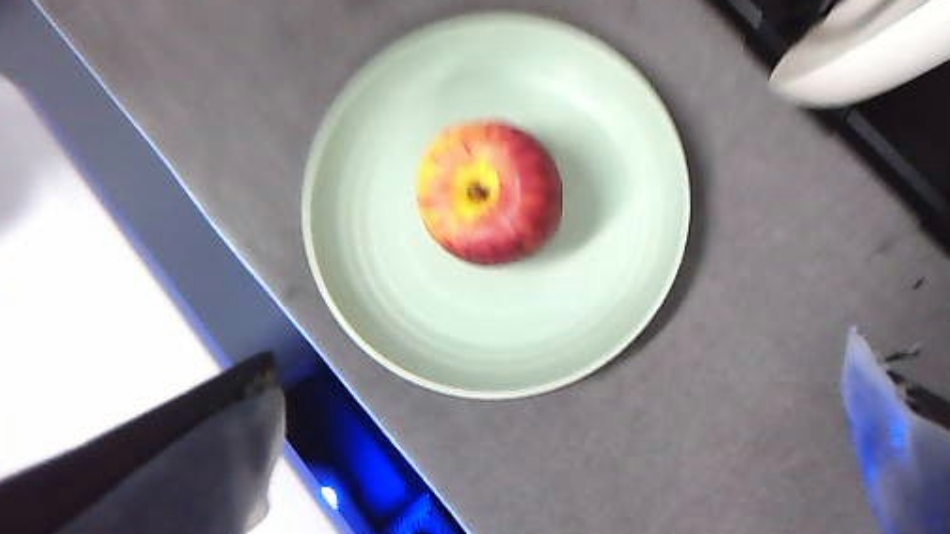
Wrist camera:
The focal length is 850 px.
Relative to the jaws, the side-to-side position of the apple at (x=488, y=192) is thirty-seven millimetres left.
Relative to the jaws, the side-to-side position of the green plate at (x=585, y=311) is nine millimetres right.
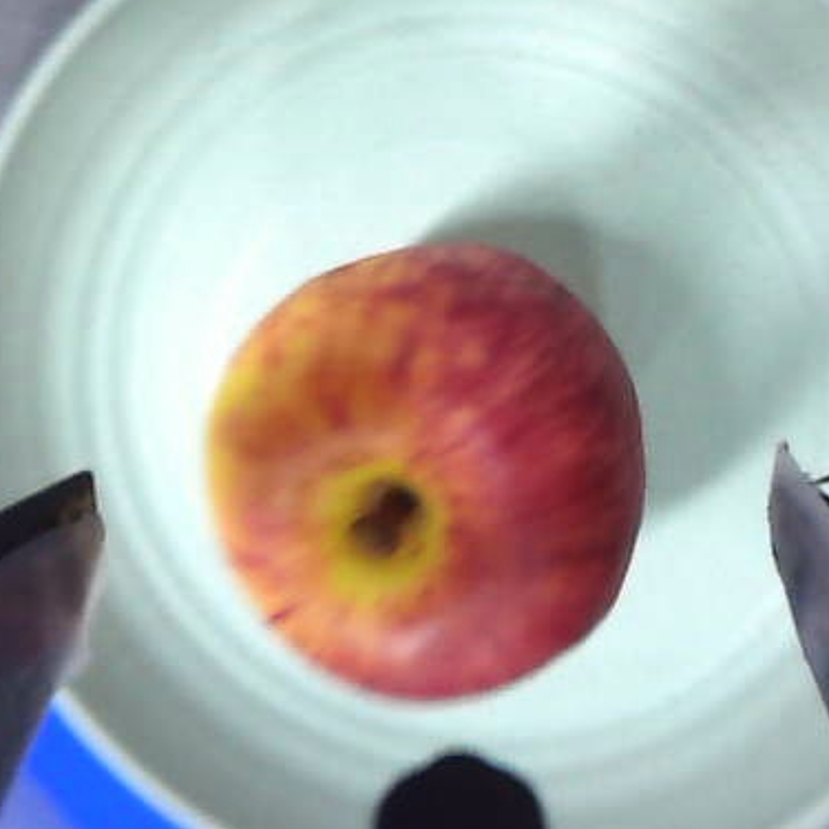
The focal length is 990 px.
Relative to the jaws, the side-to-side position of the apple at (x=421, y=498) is three millimetres left.
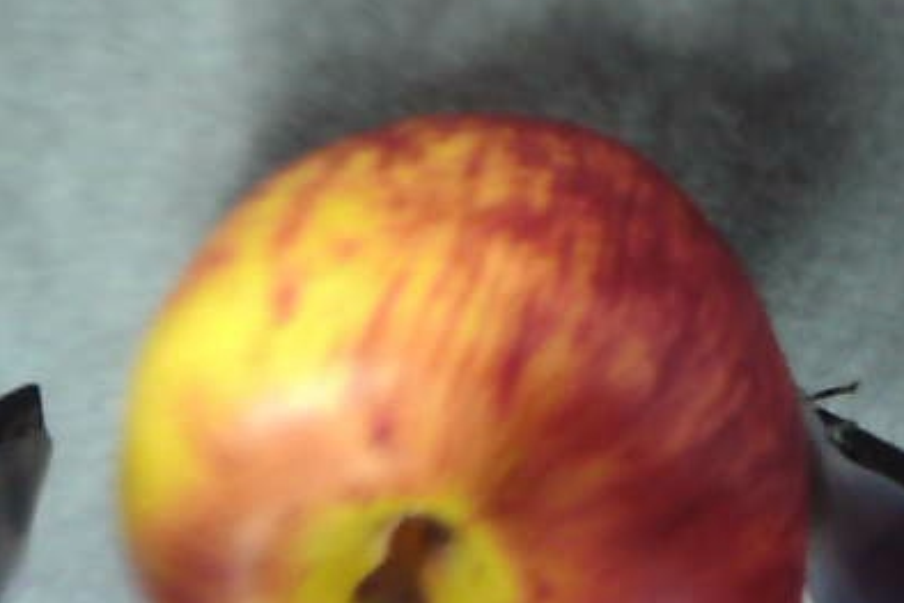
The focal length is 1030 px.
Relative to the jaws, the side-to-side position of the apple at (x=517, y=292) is nine millimetres right.
